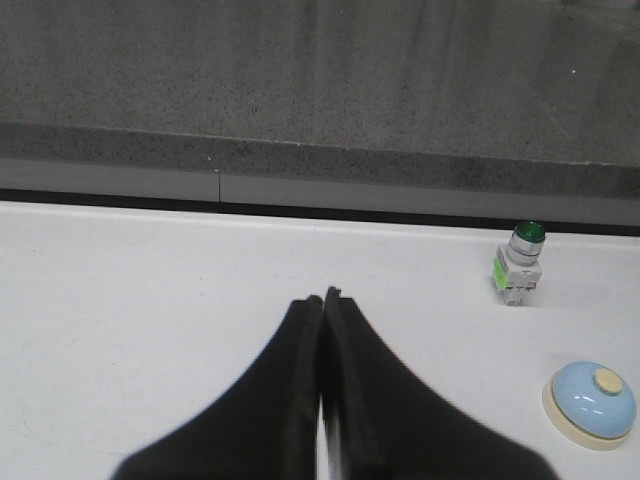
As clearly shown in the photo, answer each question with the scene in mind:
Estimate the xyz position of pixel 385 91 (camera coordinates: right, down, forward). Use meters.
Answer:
(0.079, -0.153, 0.597)

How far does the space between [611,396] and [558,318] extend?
11.1 cm

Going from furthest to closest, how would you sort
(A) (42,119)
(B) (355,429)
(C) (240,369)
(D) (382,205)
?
(D) (382,205)
(A) (42,119)
(C) (240,369)
(B) (355,429)

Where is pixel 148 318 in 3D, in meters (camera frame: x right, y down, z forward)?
(-0.146, 0.085, 0.417)

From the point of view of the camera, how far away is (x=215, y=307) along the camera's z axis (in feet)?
1.423

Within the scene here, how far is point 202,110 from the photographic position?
51.5cm

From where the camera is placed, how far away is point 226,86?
56.7cm

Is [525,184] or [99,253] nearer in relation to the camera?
[99,253]

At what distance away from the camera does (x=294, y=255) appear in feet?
1.622

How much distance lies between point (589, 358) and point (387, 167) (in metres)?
0.248

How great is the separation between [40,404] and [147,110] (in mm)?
288

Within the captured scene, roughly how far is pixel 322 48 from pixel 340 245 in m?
0.323

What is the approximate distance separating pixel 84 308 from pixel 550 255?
1.518ft

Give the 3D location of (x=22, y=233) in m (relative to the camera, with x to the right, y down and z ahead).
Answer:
(-0.292, 0.015, 0.483)

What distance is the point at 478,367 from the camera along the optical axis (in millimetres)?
410

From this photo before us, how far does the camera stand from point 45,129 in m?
0.466

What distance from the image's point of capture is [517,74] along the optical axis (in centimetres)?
67.8

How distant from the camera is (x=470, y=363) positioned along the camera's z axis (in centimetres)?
41.3

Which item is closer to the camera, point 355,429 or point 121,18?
point 355,429

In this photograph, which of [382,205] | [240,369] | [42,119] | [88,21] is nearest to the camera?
[240,369]

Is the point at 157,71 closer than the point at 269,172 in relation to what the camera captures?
No

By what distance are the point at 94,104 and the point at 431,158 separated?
1.135 feet

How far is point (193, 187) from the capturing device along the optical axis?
52.7cm
